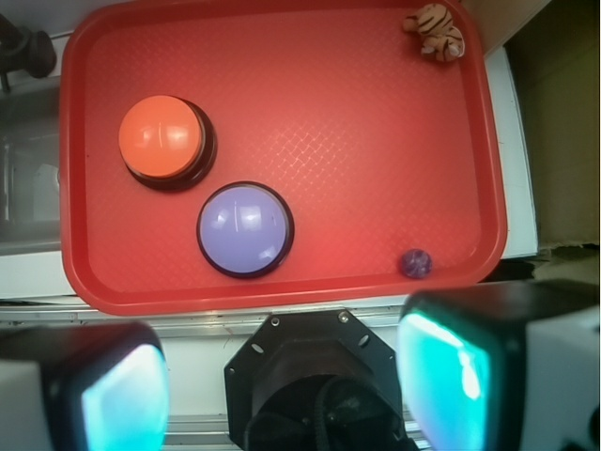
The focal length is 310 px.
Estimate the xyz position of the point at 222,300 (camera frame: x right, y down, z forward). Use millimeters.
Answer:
(-56, 62, 274)

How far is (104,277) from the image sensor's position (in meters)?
0.283

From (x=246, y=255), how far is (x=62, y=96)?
23.8cm

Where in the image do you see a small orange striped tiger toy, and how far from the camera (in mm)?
(438, 29), 260 mm

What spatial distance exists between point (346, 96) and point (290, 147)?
0.075 m

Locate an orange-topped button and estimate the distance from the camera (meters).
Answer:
(161, 138), 0.257 meters

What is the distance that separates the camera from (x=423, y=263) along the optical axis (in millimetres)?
266

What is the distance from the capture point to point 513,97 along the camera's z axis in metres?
0.304

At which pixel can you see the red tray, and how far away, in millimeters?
[376,140], 297 millimeters

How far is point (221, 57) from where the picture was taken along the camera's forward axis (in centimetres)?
29.6

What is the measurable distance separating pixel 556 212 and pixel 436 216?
12.0 cm

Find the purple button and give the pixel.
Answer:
[243,229]

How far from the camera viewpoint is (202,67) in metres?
0.295

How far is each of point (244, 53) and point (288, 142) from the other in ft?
0.328

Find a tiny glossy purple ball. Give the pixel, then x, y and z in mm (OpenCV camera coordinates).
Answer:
[415, 263], at (113, 29, 267)

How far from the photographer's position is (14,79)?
11.49 inches

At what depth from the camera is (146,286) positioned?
28.3 cm

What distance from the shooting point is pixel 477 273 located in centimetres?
27.9

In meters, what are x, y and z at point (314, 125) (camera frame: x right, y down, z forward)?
(0.028, -0.100, 0.296)
